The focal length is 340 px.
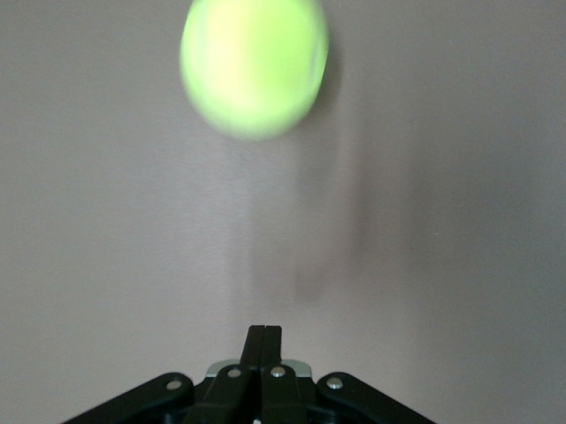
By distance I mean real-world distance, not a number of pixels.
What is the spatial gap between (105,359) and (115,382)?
1.8 centimetres

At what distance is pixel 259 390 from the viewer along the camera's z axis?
11.6 cm

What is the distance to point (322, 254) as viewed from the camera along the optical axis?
208 millimetres

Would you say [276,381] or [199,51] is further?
[199,51]

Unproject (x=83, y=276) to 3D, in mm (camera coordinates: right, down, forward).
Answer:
(-132, 40, 223)

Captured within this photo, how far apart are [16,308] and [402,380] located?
262 mm

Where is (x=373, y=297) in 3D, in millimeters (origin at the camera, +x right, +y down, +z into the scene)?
(54, 50, 211)

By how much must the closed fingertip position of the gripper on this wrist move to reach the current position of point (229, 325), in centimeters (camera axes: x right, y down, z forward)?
(-2.5, 0.7, 5.2)

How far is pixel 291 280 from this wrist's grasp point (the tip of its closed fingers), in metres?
0.053

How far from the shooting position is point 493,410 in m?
0.221

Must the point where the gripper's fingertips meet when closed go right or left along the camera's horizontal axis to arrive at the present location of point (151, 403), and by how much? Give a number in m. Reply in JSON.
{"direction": "left", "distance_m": 0.029}

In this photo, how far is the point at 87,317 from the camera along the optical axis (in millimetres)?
226

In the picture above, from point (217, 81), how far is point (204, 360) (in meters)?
0.171

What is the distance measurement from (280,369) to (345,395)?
2.5 centimetres

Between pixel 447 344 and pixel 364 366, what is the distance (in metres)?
0.054

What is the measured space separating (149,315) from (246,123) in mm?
144

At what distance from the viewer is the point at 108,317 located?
225 millimetres

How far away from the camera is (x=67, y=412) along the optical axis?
0.784 feet

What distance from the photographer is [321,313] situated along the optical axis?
0.212 m

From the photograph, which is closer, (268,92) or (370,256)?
(268,92)

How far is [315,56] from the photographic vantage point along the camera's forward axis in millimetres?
149

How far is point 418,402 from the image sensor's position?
0.221m

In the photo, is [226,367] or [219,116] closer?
[226,367]

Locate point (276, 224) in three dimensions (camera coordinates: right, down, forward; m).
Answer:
(-0.006, 0.005, 0.207)

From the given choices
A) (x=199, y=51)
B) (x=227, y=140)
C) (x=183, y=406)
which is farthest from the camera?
(x=227, y=140)

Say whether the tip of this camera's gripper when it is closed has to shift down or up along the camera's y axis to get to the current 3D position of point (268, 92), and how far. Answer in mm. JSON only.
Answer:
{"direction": "up", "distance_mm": 114}

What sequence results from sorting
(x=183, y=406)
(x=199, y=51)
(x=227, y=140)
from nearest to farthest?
(x=183, y=406), (x=199, y=51), (x=227, y=140)
